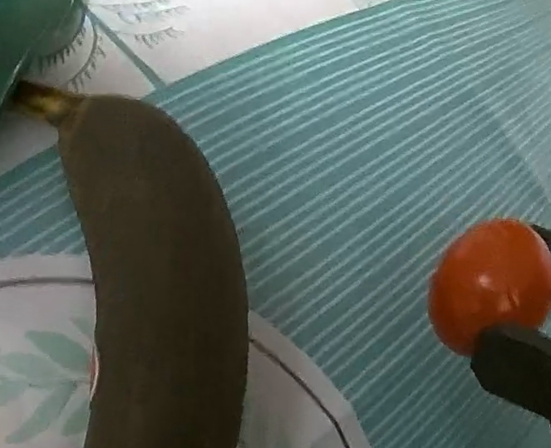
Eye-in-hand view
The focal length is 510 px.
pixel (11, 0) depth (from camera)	14.5 centimetres
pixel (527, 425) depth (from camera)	17.3 centimetres
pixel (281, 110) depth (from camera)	16.6 centimetres
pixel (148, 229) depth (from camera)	10.4 centimetres
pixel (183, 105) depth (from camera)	15.3 centimetres
